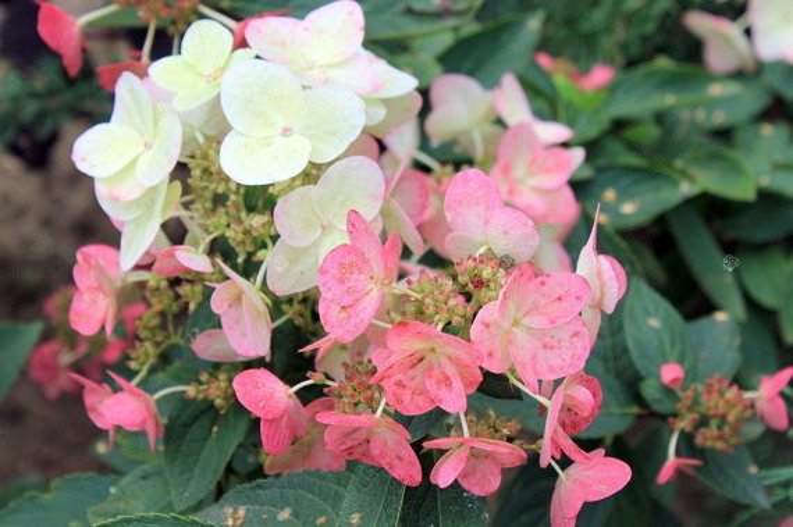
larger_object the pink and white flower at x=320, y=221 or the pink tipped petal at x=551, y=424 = pink and white flower
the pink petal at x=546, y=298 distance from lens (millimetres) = 385
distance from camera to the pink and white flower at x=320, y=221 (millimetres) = 422
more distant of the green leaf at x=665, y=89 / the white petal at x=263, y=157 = green leaf
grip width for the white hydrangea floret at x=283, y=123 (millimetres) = 37
